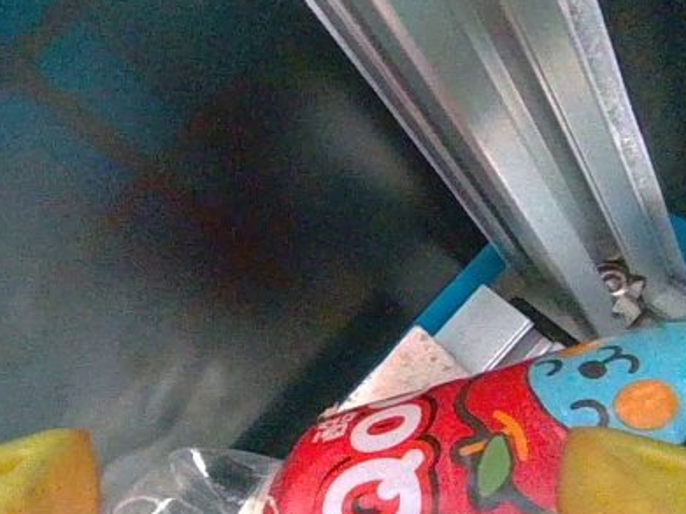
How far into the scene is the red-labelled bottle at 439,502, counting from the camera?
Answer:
10.7 centimetres.
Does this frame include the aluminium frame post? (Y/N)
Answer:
Y.
